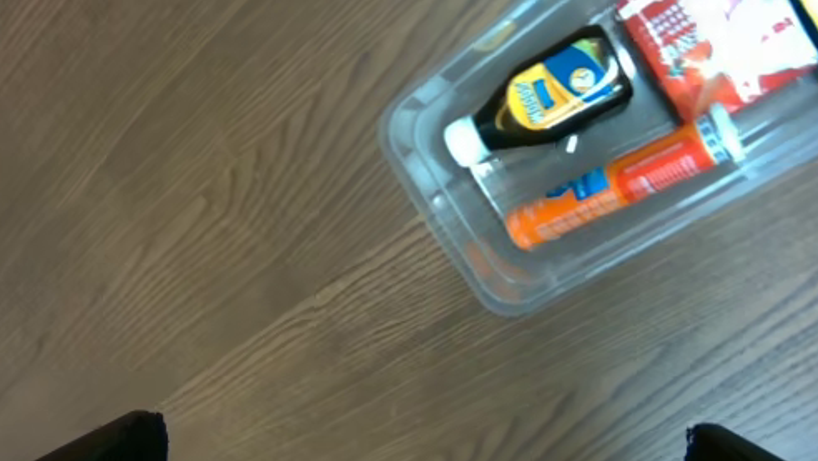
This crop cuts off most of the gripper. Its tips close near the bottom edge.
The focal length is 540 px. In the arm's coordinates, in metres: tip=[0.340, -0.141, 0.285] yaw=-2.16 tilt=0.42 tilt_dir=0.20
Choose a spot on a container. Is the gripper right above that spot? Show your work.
Container: at (813, 115)
Where the gripper would land: (543, 245)
Error right in the image ≈ 0.147 m
Error up in the image ≈ 0.078 m
Image right, in the arm's axes = (cos(yaw), sin(yaw)) = (cos(-2.16), sin(-2.16)) = (-0.556, -0.831)
Image up, in the arm's axes = (-sin(yaw), cos(yaw)) = (0.831, -0.556)
Move = error right * image right + error up * image up = 0.147 * (-0.556, -0.831) + 0.078 * (0.831, -0.556) = (-0.017, -0.166) m
Target = tip + move = (0.340, -0.141) + (-0.017, -0.166) = (0.323, -0.307) m
Length of the move = sqrt((-0.017)^2 + (-0.166)^2) = 0.167 m
Lined up (within 0.02 m)? 0.167 >= 0.02, so no
